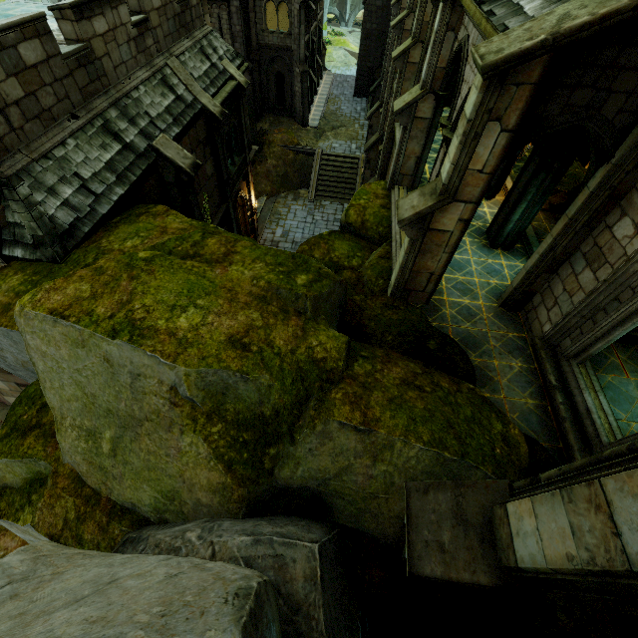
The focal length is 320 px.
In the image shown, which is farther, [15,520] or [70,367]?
[15,520]

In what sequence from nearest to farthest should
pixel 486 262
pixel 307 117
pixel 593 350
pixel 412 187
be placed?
pixel 593 350, pixel 486 262, pixel 412 187, pixel 307 117

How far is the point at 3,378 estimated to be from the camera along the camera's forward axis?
41.3ft

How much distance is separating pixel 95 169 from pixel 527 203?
1222 cm

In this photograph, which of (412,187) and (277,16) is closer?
(412,187)

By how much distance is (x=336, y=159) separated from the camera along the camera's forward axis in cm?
2769

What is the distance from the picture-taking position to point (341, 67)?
41.9 m

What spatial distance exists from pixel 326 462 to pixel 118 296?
415cm

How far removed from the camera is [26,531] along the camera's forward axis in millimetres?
5914

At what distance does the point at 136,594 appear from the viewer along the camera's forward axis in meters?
2.35

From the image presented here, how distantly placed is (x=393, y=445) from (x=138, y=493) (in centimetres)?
423

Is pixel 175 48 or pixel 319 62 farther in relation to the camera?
pixel 319 62

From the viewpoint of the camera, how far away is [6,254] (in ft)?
24.2

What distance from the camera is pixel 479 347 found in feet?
26.7

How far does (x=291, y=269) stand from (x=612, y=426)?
716cm

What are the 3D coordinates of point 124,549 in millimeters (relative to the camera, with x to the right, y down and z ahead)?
(-2740, 3244, 4484)

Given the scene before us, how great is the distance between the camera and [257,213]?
2492 cm

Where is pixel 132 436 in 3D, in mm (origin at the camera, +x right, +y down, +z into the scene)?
(-2975, 1865, 5078)

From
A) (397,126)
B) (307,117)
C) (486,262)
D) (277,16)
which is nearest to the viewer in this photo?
(486,262)

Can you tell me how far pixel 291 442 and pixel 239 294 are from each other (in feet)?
8.34

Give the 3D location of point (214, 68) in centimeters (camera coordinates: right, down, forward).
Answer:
(-474, -1140, 1450)

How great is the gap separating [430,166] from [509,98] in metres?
9.33

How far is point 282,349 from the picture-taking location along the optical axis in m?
4.99
